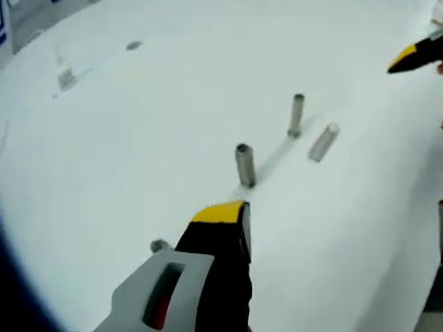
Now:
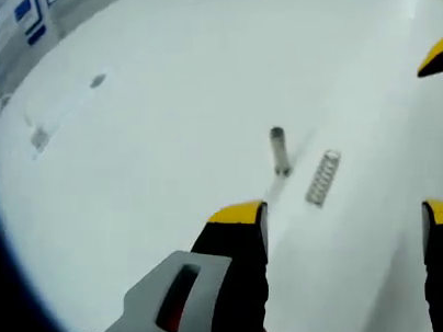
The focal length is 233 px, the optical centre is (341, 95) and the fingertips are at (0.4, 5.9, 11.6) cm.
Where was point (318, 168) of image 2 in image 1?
[320, 136]
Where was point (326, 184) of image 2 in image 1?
[325, 149]
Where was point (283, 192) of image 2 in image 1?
[290, 151]
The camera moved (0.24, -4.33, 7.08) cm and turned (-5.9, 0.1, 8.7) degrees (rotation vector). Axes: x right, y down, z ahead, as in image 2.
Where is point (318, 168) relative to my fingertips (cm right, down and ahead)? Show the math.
In image 1: (320, 136)
Lens distortion: small
Corrected for the turn = (320, 136) rotated by (5.9, -0.1, -8.7) degrees = (324, 114)
Shift in y = 114 - 168 = -54 px
Pixels from centre = 114 - 95 = 19 px
Depth = (focal length * move down - pixels from centre * move ahead) / shift = (233 * (-4.33) - 19 * 7.08) / (-54) = (-1008.89 - 134.52) / (-54) = -1143.41 / (-54) = 21.2 cm
Right of the camera: about -2.1 cm
Down from the camera: about 6.9 cm
From the fingertips = (right, down, depth) - fingertips = (-2.1, 6.9, 21.2) - (0.4, 5.9, 11.6) = (-2.5, 1.0, 9.6) cm
Would the fingertips close on that exact spot? no
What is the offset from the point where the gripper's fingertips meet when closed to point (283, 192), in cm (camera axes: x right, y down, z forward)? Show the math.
In image 1: (290, 151)
Lens distortion: too large to triangulate
Depth: about 18.7 cm
Right of the camera: about -5.0 cm
Down from the camera: about 8.5 cm
From the fingertips = (right, down, depth) - fingertips = (-5.0, 8.5, 18.7) - (0.4, 5.9, 11.6) = (-5.4, 2.6, 7.1) cm
Would the fingertips close on that exact spot? no
